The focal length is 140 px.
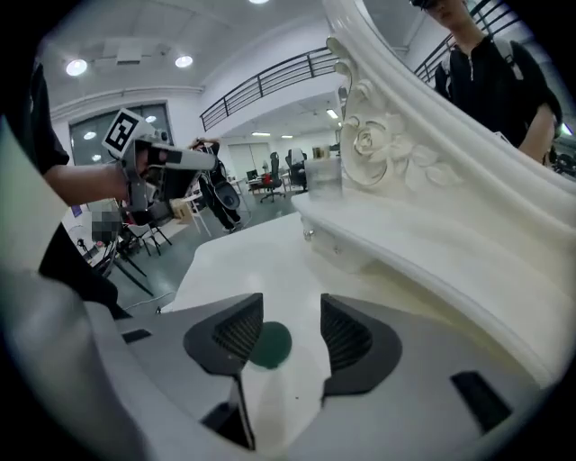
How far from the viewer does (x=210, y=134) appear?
386.9 centimetres

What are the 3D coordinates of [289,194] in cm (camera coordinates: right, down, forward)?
(-5.7, -97.8, 368.3)

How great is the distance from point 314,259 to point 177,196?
0.28 meters

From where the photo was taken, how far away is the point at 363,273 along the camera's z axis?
0.635 feet

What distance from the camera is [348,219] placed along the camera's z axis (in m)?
0.17

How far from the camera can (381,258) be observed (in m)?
0.11

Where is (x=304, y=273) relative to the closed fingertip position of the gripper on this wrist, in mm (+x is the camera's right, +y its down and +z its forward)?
(29, 21, 116)

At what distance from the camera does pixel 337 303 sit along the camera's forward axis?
89 mm

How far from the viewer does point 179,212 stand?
3.74 metres

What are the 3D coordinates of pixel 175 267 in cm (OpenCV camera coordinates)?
(-173.9, 57.8, 165.2)

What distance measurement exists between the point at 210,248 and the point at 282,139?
4.91 meters

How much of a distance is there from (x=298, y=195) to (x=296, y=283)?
0.620 feet

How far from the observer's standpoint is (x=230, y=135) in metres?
4.00

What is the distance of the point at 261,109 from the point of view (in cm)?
311.1

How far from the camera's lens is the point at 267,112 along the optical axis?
10.423ft

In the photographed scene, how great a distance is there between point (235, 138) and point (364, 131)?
17.800ft

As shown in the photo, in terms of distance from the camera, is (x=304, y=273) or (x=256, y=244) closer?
(x=304, y=273)

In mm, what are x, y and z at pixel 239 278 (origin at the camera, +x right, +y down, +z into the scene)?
(-95, 91, 235)

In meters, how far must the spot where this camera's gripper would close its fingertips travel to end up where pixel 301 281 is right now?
0.11

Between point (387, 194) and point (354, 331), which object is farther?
point (387, 194)

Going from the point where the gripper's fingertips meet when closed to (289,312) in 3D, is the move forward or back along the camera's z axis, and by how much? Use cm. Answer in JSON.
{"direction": "forward", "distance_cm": 5.8}

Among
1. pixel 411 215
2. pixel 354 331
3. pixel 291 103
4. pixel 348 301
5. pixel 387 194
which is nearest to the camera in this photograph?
pixel 354 331

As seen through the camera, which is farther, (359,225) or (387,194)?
(387,194)

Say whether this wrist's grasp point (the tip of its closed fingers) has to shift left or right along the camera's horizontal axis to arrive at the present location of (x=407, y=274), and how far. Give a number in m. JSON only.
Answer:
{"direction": "right", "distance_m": 0.104}

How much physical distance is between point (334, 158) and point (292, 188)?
12.290 ft

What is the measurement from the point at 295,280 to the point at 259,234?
0.20 meters

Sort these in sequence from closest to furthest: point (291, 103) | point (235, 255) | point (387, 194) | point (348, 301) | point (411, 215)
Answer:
point (348, 301), point (411, 215), point (387, 194), point (235, 255), point (291, 103)
